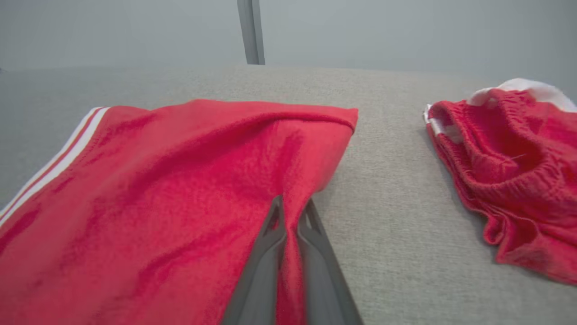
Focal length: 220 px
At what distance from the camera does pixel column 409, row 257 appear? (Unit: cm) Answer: Roughly 13 cm from the viewpoint.
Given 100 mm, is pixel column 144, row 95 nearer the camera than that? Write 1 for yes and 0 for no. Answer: 0
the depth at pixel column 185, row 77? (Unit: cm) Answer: Pixel column 185, row 77 sits about 30 cm away.
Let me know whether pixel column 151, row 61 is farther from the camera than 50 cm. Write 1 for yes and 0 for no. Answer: 1
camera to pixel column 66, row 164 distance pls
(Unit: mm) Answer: 158 mm from the camera.
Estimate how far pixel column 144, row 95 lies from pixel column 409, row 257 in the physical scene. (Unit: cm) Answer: Best guess: 32 cm.
